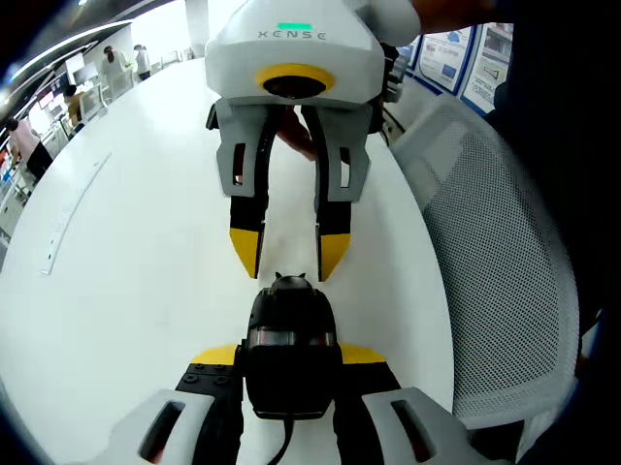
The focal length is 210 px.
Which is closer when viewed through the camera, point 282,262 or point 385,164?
point 282,262

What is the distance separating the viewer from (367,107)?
0.095 metres

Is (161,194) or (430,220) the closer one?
(161,194)

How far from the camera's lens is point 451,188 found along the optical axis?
0.223 m

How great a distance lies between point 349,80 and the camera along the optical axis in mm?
51

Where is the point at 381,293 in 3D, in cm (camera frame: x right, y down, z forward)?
(8.2, 4.5, 18.4)

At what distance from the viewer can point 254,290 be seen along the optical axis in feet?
0.585

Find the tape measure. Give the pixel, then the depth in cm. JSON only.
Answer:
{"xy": [289, 325], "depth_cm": 9.0}

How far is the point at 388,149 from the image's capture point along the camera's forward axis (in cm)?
30.7

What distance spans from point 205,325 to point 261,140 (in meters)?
0.154

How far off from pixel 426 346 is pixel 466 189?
0.680 ft

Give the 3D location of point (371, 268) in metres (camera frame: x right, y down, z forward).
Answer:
(0.074, 0.022, 0.196)

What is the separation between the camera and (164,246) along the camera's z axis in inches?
7.54

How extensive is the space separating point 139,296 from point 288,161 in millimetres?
250

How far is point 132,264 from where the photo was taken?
17.7cm

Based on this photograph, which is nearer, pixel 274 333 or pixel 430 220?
pixel 274 333

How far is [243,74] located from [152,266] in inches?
8.06

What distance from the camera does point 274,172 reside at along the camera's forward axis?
0.827ft
